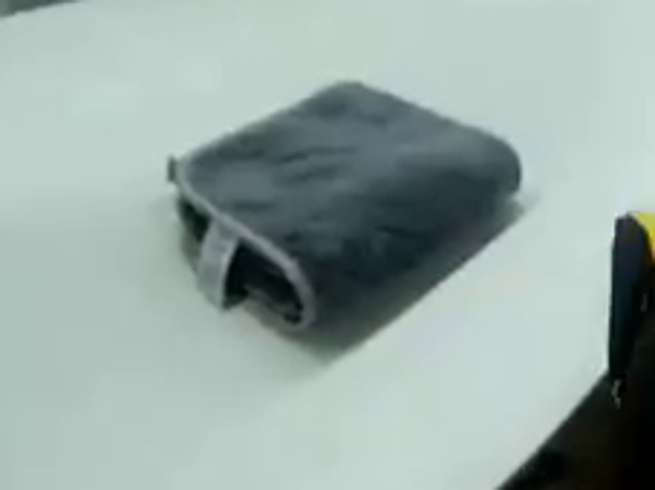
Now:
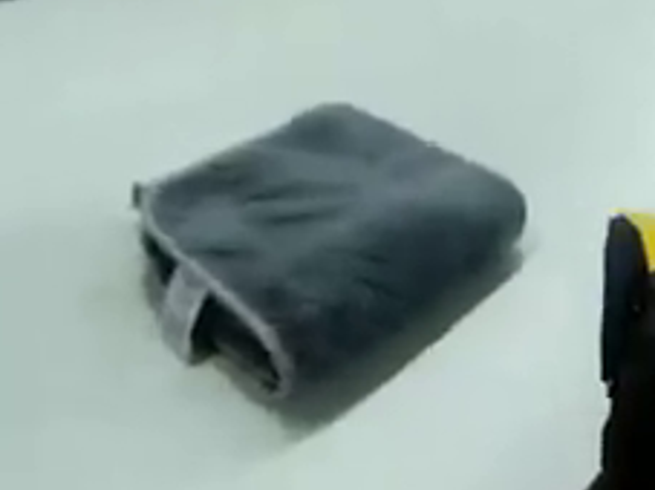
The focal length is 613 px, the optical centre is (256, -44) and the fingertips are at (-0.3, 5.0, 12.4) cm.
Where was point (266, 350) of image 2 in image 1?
[290, 283]
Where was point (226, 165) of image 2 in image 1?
[252, 136]
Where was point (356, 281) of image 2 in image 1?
[371, 224]
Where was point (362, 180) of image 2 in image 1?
[374, 141]
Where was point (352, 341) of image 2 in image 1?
[369, 275]
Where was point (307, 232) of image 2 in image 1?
[326, 185]
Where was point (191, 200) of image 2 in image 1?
[222, 166]
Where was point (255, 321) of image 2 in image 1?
[280, 257]
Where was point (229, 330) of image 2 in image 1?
[257, 272]
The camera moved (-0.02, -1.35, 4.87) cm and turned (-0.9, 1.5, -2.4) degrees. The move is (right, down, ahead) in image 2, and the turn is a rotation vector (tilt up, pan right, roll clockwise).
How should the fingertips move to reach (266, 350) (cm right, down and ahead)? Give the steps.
Same point in image 1: (290, 283)
Lens distortion: too large to triangulate
Depth: about 23.9 cm
Right of the camera: about 0.5 cm
Down from the camera: about 18.1 cm
From the fingertips = (right, down, depth) - fingertips = (0.5, 18.1, 23.9) - (-0.3, 5.0, 12.4) = (0.8, 13.1, 11.5) cm
If I closed now, would that point be between the fingertips? no
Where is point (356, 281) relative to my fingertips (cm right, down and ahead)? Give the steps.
Same point in image 1: (371, 224)
Lens distortion: too large to triangulate
Depth: about 25.7 cm
Right of the camera: about 4.7 cm
Down from the camera: about 15.3 cm
From the fingertips = (right, down, depth) - fingertips = (4.7, 15.3, 25.7) - (-0.3, 5.0, 12.4) = (5.0, 10.3, 13.3) cm
If I closed now, would that point be between the fingertips? no
